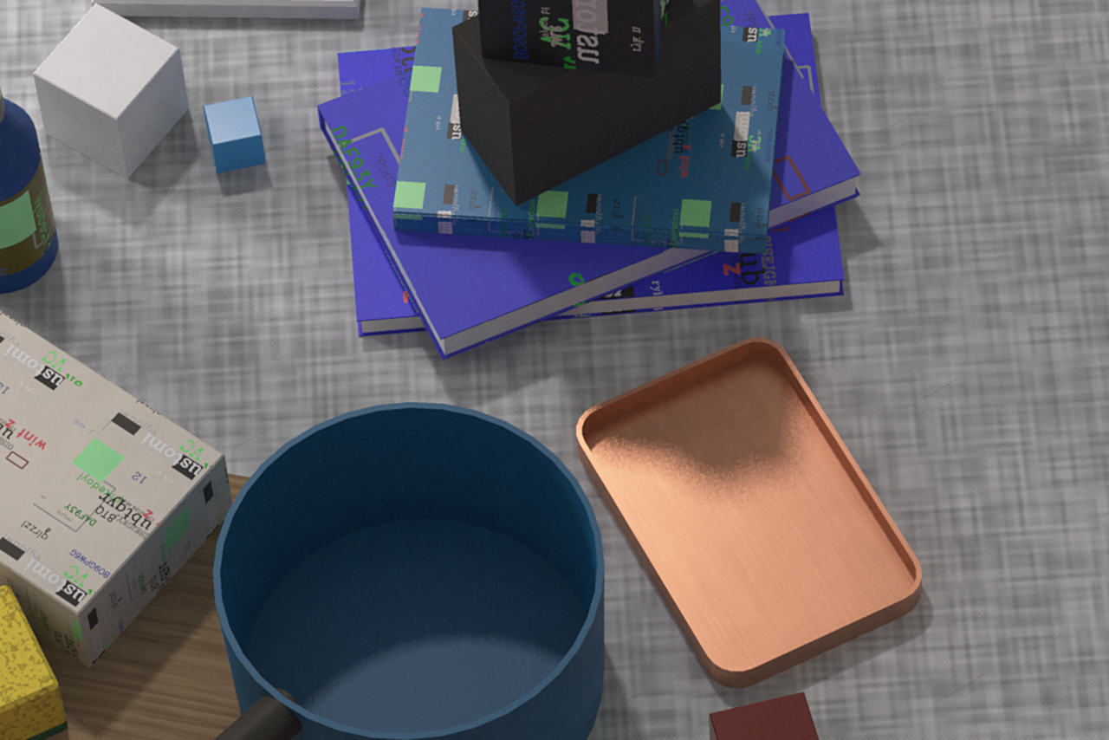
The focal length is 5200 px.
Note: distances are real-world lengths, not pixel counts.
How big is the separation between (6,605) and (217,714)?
10.6 cm

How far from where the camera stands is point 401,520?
2.374 metres

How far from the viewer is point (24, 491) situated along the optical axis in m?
2.337

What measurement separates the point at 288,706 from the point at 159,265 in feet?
1.044

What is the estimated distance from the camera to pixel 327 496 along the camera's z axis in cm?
234.0

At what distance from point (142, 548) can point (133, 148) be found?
243 mm

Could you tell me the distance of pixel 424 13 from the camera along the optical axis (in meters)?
2.479

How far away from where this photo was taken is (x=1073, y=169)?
8.118 ft

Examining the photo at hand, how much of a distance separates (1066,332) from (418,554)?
323 mm

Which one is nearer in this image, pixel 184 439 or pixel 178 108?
pixel 184 439

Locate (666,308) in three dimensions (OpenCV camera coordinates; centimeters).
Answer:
(5.3, -2.9, 243.8)

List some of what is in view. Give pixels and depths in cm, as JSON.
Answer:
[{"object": "tray", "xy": [749, 512], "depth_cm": 237.4}, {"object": "box", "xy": [579, 107], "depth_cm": 238.1}]

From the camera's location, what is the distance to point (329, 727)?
221.4 cm

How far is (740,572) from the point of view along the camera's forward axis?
235.7cm

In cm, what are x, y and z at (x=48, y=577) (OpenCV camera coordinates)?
(-22.5, 9.2, 231.2)

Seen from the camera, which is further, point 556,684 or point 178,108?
point 178,108

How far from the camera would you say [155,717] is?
7.638ft
